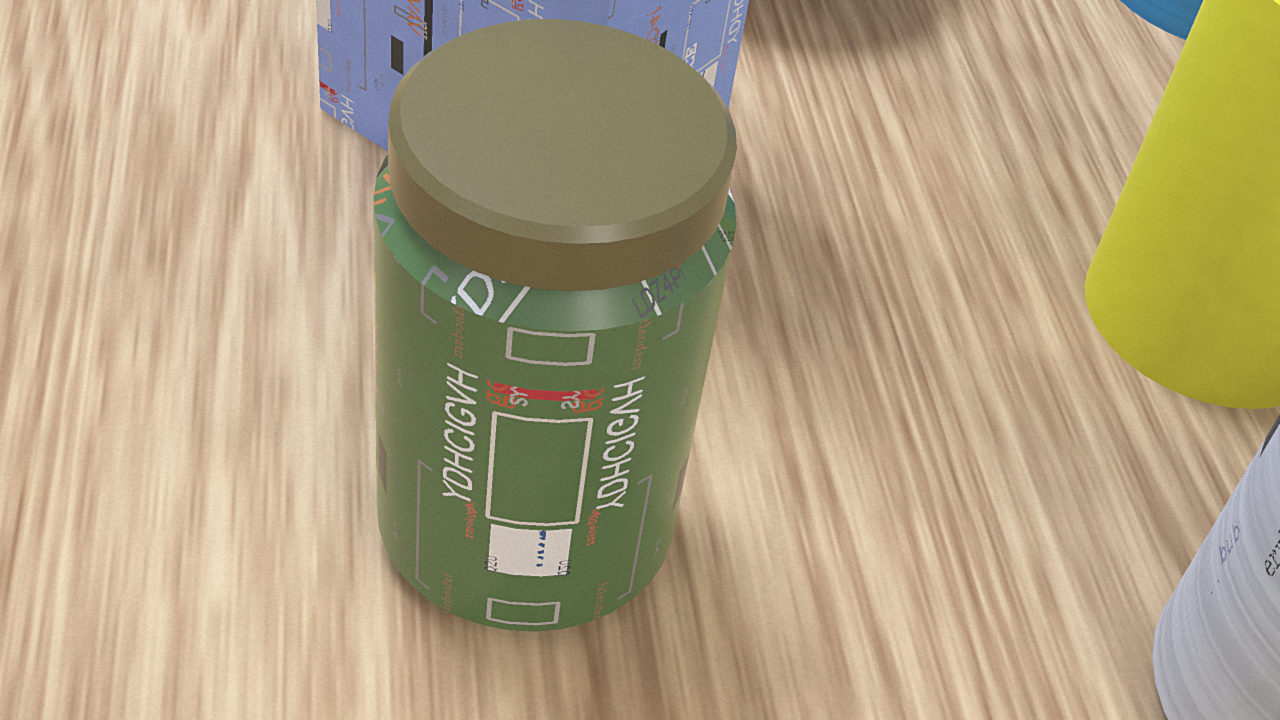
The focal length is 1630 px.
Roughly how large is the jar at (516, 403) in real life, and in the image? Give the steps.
True span: about 12.7 cm
Edge pixels: (474, 621), (591, 23)
Span in the image = sqrt((591 - 474)^2 + (621 - 23)^2) = 609 px
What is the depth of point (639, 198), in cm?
27.6
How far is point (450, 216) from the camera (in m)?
0.273
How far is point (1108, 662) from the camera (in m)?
0.365
